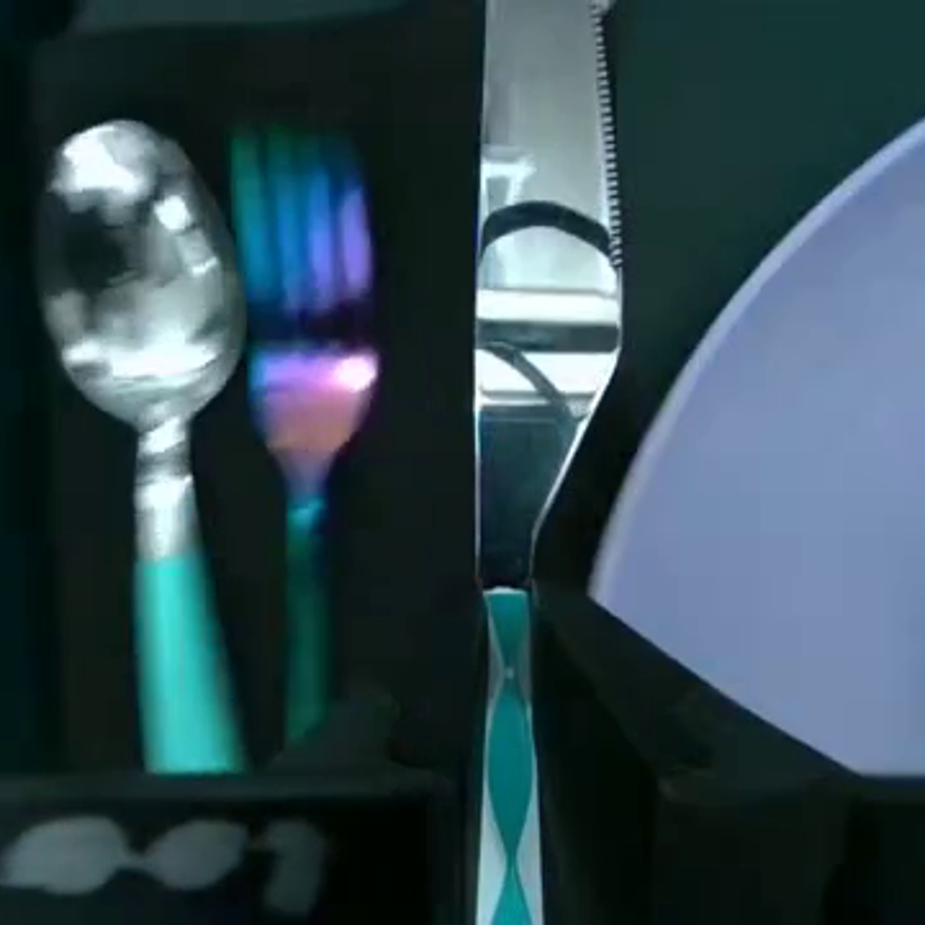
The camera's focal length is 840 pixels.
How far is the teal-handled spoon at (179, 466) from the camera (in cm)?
16.8
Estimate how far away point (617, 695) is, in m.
0.072
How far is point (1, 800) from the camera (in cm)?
3.5
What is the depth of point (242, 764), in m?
0.174
